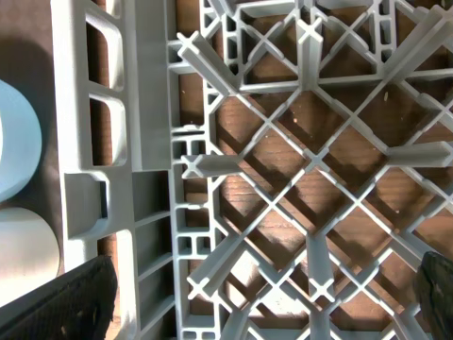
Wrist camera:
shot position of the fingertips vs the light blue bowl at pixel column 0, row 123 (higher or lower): lower
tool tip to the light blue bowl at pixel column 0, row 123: 8.2 inches
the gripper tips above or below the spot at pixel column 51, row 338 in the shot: above
